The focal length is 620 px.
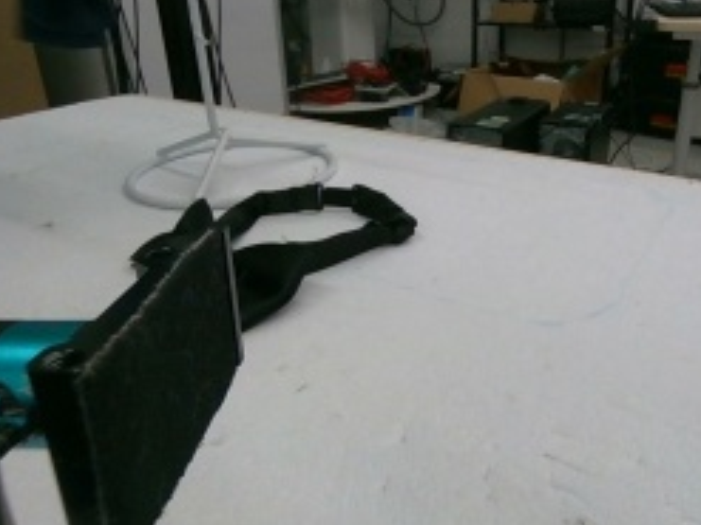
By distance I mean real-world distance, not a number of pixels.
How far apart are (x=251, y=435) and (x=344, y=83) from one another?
9.863 ft

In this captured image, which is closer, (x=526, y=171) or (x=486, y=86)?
(x=526, y=171)

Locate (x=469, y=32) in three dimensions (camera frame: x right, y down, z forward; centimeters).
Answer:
(65.6, -126.8, 329.1)

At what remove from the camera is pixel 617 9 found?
269.5 cm

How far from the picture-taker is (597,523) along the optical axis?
0.16m

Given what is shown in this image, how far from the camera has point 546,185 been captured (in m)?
0.37

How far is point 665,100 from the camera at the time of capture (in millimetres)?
2540

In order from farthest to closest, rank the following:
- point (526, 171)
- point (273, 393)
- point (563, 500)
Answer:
point (526, 171), point (273, 393), point (563, 500)

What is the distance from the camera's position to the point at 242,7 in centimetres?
239.4

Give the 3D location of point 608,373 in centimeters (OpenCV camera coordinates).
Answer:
(9.0, 3.9, 20.8)

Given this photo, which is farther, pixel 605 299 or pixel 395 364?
pixel 605 299

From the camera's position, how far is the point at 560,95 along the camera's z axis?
239.2 centimetres

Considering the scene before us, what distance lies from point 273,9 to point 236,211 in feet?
7.89

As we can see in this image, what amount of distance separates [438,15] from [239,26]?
55.27 inches

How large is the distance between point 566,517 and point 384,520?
47 mm

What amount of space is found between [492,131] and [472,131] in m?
0.06

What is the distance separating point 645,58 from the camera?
2517 millimetres

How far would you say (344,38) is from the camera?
122.42 inches

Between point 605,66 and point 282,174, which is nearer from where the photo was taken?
point 282,174

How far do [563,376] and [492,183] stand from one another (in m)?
0.20

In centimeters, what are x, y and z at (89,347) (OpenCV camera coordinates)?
(-2.6, 0.9, 6.7)

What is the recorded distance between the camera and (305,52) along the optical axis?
10.478 ft

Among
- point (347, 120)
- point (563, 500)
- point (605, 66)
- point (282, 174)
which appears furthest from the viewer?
point (347, 120)
